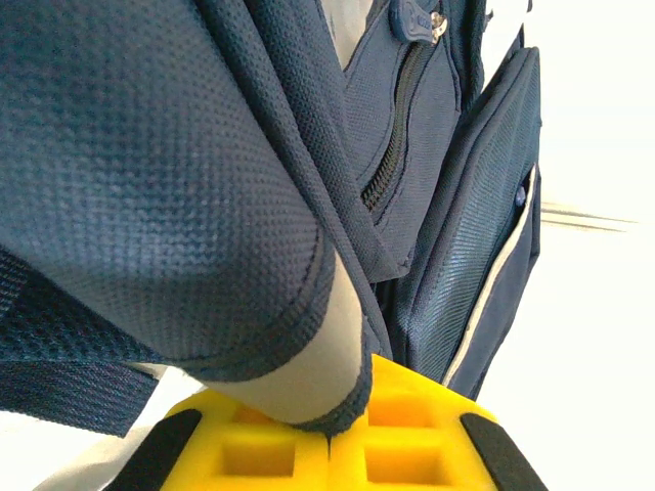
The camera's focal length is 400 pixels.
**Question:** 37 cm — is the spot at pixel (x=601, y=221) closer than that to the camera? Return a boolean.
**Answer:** false

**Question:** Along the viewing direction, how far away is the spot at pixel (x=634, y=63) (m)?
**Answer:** 0.443 m or so.

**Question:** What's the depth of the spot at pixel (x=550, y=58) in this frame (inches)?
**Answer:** Around 19.0 in.

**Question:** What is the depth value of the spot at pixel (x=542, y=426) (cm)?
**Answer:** The depth is 61.2 cm.

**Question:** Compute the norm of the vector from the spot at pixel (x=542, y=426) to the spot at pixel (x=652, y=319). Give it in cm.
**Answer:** Looks like 23.7 cm.

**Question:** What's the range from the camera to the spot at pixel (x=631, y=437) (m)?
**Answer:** 0.562 m.

